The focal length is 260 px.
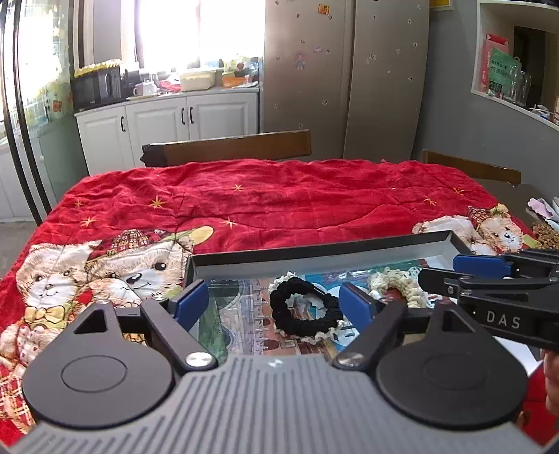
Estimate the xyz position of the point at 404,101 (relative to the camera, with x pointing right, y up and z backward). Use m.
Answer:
(0.720, 0.679, -1.221)

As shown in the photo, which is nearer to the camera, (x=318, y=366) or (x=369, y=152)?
(x=318, y=366)

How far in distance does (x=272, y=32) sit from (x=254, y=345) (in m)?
1.273

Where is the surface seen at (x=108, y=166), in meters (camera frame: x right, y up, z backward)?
(-1.254, 0.417, -1.619)

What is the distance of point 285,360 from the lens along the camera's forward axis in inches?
2.37

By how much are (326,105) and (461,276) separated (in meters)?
1.259

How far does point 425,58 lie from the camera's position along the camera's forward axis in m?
1.075

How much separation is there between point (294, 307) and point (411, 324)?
0.148 metres

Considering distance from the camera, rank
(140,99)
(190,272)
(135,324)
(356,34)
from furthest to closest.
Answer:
1. (140,99)
2. (356,34)
3. (190,272)
4. (135,324)

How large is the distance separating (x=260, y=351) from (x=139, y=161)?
1.803 metres

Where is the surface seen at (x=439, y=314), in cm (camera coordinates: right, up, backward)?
(6.1, -3.5, -7.9)

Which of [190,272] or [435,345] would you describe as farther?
[190,272]

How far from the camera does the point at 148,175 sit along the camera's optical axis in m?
0.451

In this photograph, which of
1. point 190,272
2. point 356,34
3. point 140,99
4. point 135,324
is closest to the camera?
point 135,324

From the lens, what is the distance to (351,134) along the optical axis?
131.3 cm

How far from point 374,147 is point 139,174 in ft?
4.154

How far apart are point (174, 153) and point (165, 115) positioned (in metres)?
1.095

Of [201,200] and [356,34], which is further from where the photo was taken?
[356,34]

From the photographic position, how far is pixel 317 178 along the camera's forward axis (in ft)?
1.513

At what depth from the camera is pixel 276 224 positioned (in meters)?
0.352

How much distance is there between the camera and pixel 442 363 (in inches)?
1.98

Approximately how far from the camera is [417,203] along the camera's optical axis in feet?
1.335

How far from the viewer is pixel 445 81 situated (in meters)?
1.046
